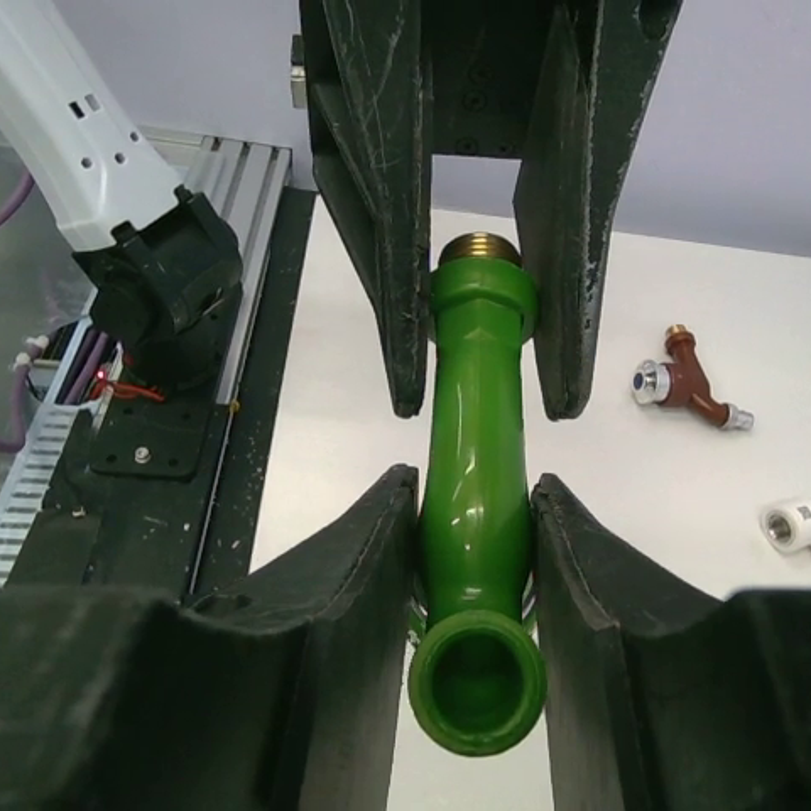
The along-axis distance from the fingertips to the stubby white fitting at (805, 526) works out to 16.4 centimeters.
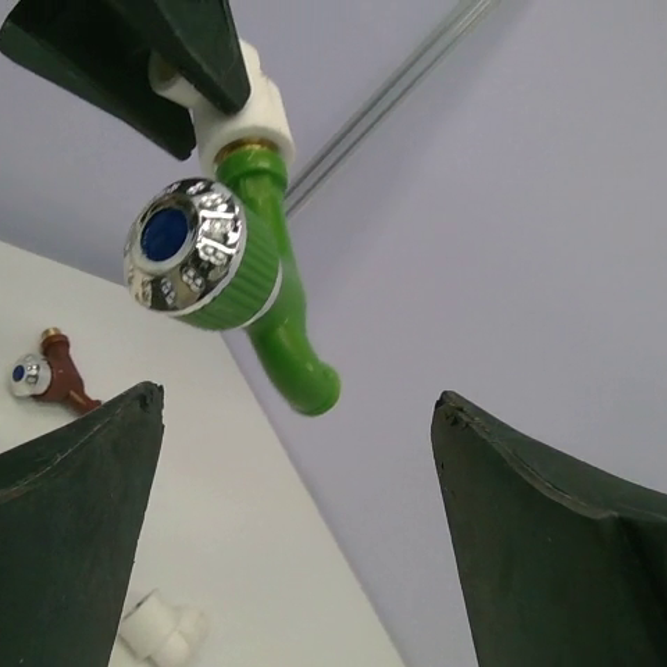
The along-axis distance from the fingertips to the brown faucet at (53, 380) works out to 19.3 centimeters.
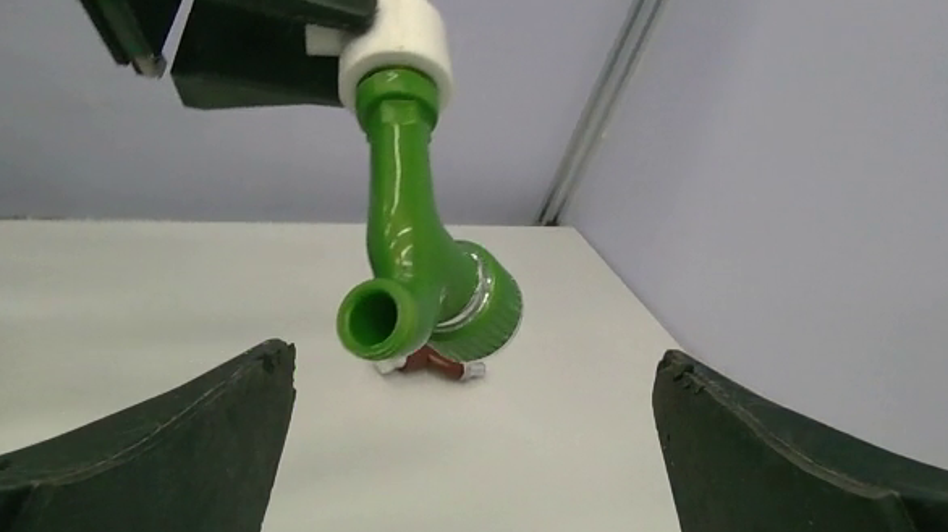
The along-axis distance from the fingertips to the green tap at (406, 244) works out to 4.0 centimeters.
